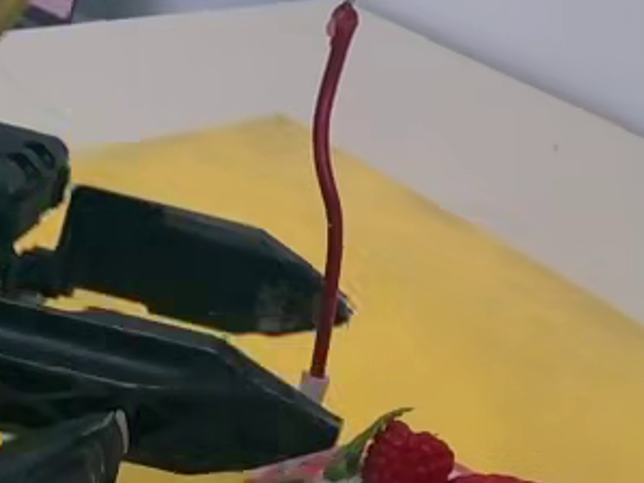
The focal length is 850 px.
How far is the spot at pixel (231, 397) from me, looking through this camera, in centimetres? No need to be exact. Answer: Estimated at 14 centimetres.
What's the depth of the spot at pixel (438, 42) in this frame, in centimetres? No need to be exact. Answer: 85 centimetres, roughly.
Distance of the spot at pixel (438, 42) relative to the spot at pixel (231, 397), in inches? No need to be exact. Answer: Estimated: 30 inches.
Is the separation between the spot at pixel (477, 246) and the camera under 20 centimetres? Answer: No
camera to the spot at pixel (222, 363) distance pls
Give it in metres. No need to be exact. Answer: Somewhere near 0.14 metres.
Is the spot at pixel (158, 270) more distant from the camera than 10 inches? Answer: No
